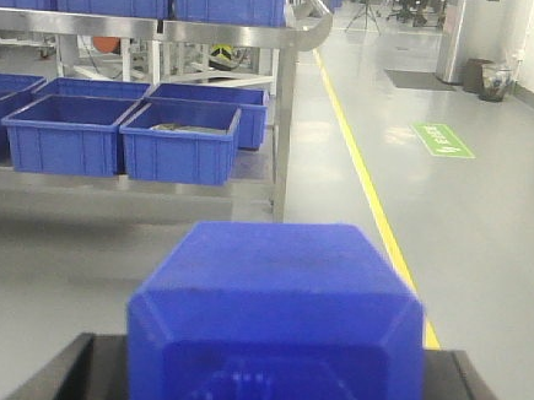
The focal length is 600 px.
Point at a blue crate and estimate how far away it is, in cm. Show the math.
Pixel: (61, 134)
Endpoints: (9, 131), (119, 138)
Span in the image = sqrt((119 - 9)**2 + (138 - 131)**2) = 110 px
Actual span ~ 34.2 cm
Distance = focal length * actual span / span in the image = 600 * 34.2 / 110 = 186.5 cm
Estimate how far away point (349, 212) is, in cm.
286.3
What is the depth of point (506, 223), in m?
2.841
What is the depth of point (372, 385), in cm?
8.0
